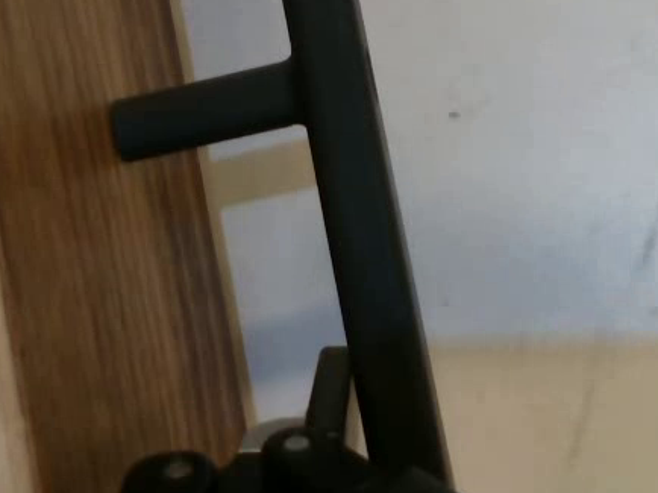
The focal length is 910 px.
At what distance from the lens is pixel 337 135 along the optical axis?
6.79 inches

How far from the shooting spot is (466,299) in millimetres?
245

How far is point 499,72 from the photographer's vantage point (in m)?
0.24

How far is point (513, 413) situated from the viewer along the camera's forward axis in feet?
0.79

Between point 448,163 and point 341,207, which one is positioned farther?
point 448,163

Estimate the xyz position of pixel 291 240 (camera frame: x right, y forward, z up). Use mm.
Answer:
(-10, 256, 2)

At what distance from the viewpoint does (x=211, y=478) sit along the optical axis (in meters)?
0.12

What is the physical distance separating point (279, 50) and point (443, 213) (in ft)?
0.22

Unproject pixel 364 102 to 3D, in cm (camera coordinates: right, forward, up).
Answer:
(0.7, 17.3, 2.7)

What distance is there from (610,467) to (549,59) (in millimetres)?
108

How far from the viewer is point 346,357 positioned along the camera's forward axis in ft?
0.57

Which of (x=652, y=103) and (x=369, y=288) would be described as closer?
(x=369, y=288)

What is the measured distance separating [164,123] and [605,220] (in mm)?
118

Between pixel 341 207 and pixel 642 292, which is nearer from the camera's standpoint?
pixel 341 207

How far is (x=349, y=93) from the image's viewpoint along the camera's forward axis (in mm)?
173

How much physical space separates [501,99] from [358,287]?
0.10 meters

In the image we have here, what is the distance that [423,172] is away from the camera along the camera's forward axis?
249 mm

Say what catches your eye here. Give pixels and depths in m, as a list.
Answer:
- handle (357, 225): 0.172 m
